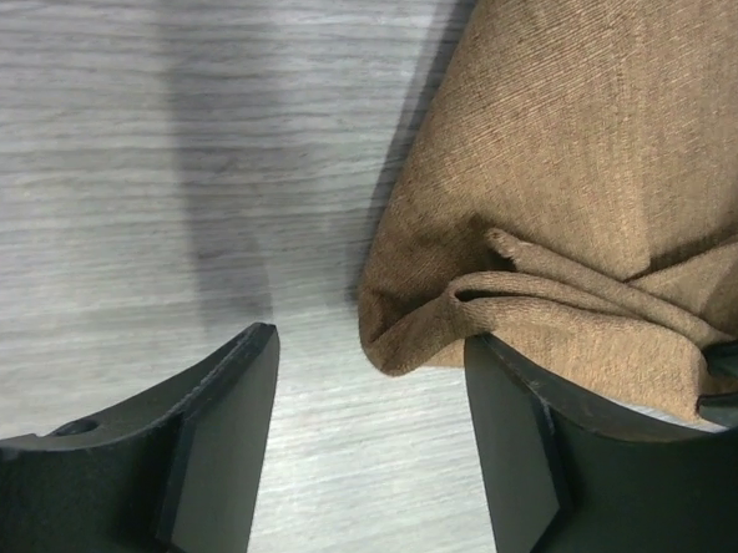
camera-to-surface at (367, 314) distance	15.7cm.
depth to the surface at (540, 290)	15.9cm.
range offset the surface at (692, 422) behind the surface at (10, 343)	8.7cm.
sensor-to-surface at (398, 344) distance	15.2cm.
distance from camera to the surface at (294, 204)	14.5cm.
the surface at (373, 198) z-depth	15.1cm.
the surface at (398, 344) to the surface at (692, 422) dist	16.9cm.
